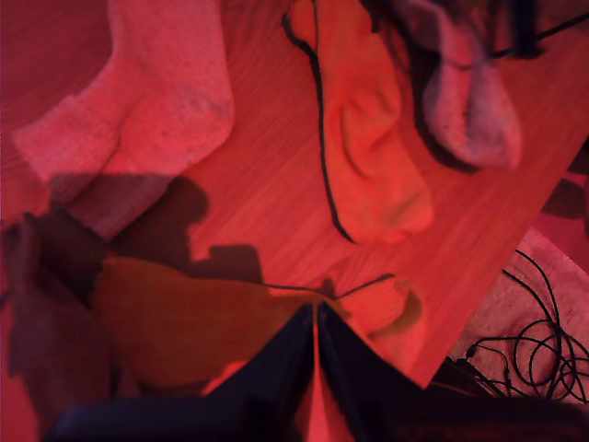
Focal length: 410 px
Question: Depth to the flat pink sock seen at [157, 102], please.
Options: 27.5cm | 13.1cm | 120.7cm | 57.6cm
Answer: 27.5cm

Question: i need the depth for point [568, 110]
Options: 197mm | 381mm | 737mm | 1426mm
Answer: 381mm

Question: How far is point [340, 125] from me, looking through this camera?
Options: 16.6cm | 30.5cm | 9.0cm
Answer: 30.5cm

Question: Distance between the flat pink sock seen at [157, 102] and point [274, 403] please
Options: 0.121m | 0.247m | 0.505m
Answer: 0.247m

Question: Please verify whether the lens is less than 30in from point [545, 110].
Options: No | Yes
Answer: Yes

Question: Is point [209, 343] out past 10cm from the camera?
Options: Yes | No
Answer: Yes

